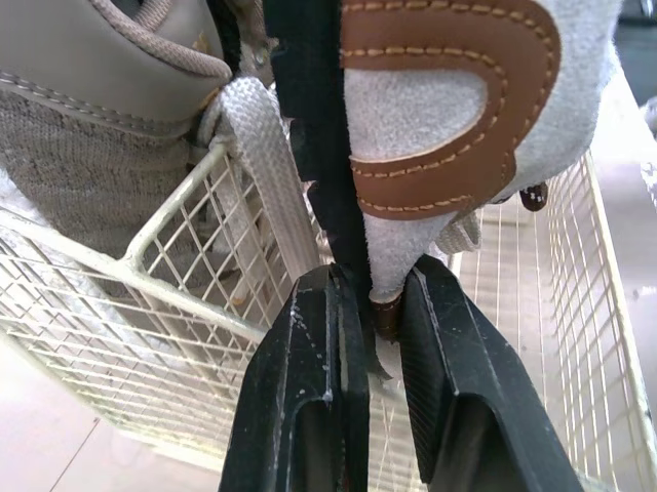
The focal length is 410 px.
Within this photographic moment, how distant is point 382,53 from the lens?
0.055m

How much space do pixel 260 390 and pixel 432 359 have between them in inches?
1.05

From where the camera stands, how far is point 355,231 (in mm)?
77

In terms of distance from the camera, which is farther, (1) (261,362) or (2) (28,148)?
(2) (28,148)

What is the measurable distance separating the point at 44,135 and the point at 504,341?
4.37 inches

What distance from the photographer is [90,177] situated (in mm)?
113

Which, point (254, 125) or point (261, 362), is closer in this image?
point (261, 362)

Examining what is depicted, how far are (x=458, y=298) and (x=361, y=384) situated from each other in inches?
0.93

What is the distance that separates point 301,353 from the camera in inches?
2.49

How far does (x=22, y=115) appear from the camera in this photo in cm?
9.4

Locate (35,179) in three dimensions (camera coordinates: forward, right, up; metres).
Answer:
(0.108, -0.078, 0.017)

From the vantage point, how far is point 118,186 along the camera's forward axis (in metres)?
0.119

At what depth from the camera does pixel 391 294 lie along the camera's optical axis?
0.265 ft

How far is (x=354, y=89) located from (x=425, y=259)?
37mm

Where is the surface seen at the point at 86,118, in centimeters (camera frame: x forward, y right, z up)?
(9.8, -5.9, 3.0)

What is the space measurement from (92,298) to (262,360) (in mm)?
107

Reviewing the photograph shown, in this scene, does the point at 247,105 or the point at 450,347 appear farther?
the point at 247,105

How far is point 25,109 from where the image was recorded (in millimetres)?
93

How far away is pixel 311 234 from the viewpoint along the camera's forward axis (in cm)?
11.5

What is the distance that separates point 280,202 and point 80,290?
8.4 centimetres

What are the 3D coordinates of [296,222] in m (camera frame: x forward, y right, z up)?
(0.110, -0.009, 0.006)
